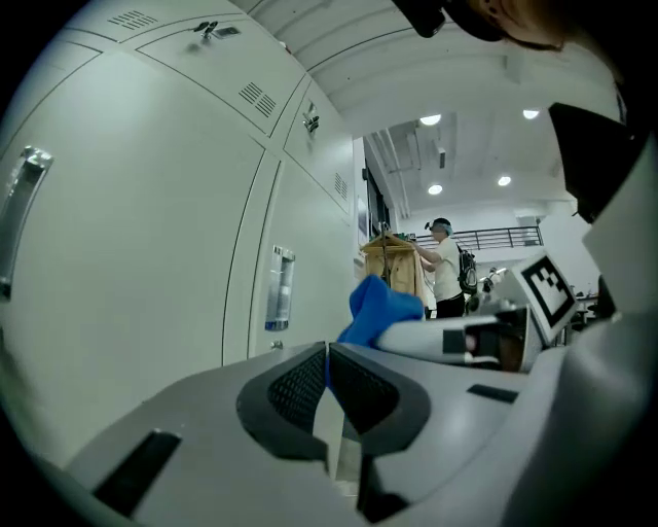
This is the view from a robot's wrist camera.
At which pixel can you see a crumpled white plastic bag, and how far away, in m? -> The camera can't see the crumpled white plastic bag from here.
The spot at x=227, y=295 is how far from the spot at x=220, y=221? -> Around 0.081 m
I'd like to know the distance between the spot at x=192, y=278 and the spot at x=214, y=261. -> Around 0.028 m
